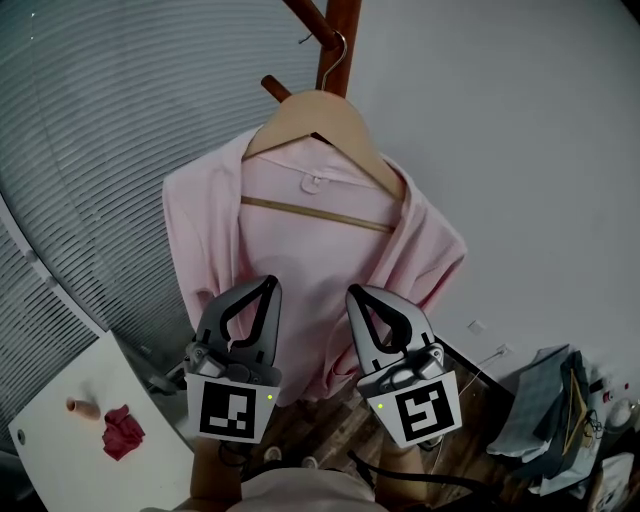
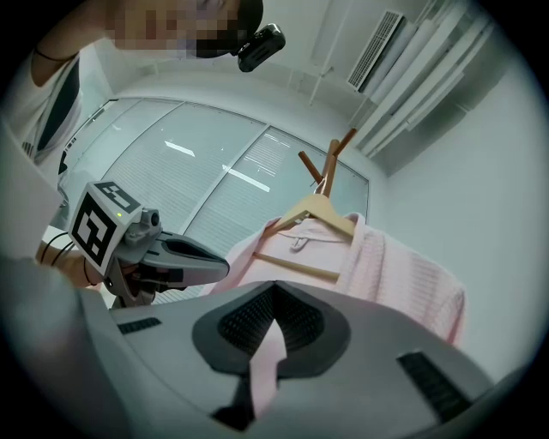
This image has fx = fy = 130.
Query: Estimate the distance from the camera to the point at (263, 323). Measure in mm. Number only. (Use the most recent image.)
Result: 90
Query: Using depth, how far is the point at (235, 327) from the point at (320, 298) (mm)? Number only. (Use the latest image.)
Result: 56
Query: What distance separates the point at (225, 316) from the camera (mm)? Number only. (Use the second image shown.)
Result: 55
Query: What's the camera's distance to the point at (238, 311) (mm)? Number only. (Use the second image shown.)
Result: 64
